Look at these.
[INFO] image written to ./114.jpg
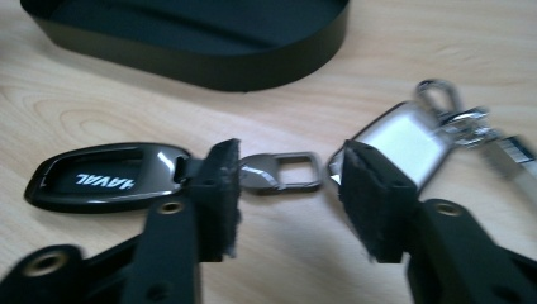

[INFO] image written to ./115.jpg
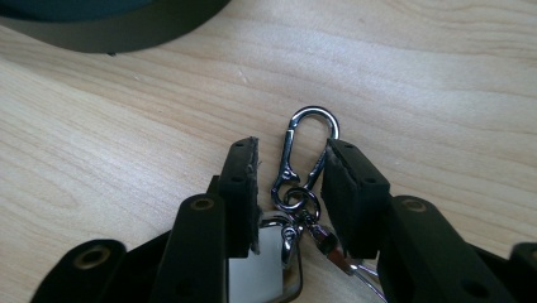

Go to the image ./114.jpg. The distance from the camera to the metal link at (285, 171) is one hundred forty-seven millimetres.
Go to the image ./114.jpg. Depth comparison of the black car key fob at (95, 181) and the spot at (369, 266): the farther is the black car key fob at (95, 181).
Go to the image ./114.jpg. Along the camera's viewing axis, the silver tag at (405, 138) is one hundred thirty-nine millimetres out.
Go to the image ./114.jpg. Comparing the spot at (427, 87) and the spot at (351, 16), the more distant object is the spot at (351, 16).
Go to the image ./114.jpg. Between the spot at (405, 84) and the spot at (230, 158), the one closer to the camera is the spot at (230, 158).
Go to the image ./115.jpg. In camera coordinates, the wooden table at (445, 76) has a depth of one hundred nineteen millimetres.
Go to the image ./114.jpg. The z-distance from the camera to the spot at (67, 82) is two hundred twelve millimetres.
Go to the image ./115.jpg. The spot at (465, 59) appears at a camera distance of one hundred nineteen millimetres.
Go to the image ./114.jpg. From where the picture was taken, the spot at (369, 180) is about seventy-seven millimetres away.
